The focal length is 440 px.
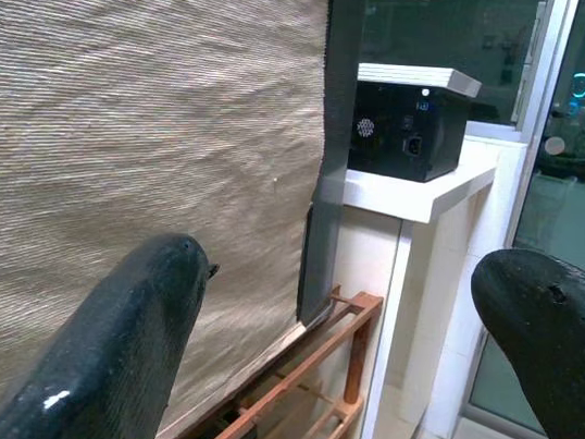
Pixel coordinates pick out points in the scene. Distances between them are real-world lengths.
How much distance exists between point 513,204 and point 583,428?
1015 mm

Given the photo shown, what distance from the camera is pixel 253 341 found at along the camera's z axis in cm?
37.3

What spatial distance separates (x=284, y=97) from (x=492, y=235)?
2.649 ft

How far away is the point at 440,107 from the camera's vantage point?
0.621m

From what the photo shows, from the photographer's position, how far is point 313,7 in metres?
0.341

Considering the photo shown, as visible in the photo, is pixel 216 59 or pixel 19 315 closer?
pixel 19 315

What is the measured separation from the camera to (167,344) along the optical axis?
80 millimetres

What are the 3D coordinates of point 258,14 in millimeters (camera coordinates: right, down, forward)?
(-22, -134, 287)

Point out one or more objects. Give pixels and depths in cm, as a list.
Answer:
- black box (408,131): 64.4 cm

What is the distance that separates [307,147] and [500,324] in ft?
0.971

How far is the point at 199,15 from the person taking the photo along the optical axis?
24.6 cm

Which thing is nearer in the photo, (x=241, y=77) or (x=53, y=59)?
(x=53, y=59)

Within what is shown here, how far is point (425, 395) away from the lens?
1016 mm

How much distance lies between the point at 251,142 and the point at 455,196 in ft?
1.494

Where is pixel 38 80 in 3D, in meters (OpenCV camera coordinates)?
(-0.106, -0.058, 0.185)

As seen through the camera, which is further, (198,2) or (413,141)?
(413,141)

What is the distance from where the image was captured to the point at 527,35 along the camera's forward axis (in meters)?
0.951

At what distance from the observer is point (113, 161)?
0.220 m
